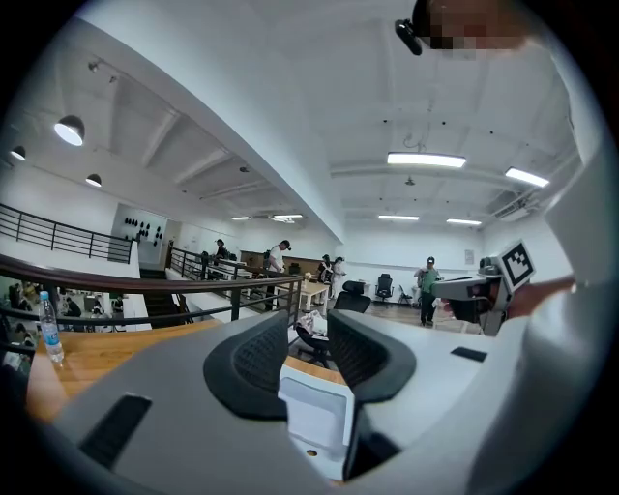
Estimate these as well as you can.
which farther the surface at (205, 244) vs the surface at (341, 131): the surface at (205, 244)
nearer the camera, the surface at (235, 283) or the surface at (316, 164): the surface at (235, 283)
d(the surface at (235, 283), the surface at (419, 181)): 436 cm
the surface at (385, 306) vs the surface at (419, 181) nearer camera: the surface at (419, 181)
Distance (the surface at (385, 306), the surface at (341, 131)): 531 cm
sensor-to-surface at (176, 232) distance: 554 cm
